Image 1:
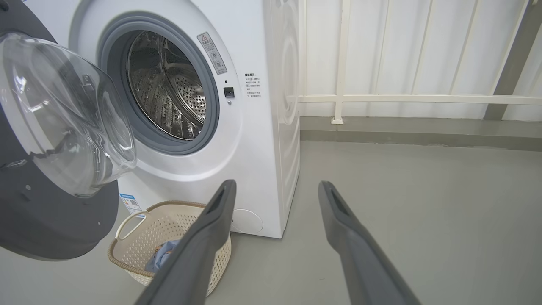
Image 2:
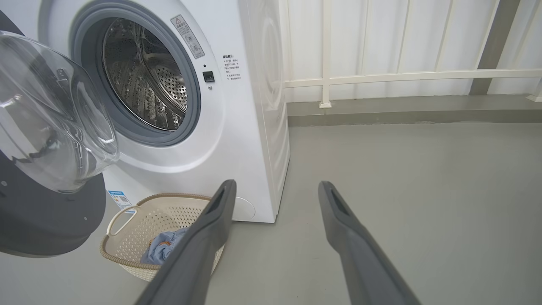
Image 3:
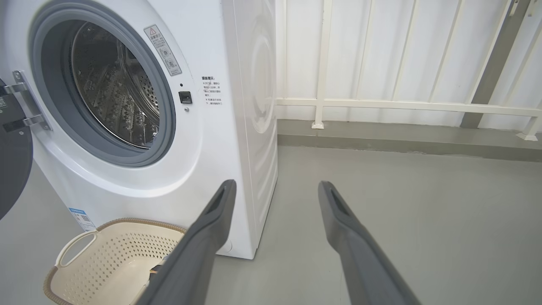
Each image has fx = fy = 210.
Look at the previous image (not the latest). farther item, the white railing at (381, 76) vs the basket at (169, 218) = white railing
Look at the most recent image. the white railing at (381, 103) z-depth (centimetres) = 103.9
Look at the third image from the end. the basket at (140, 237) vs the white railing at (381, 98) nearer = basket
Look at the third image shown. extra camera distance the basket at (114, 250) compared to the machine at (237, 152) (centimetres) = 15.3
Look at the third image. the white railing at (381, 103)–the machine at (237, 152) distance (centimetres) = 92.9
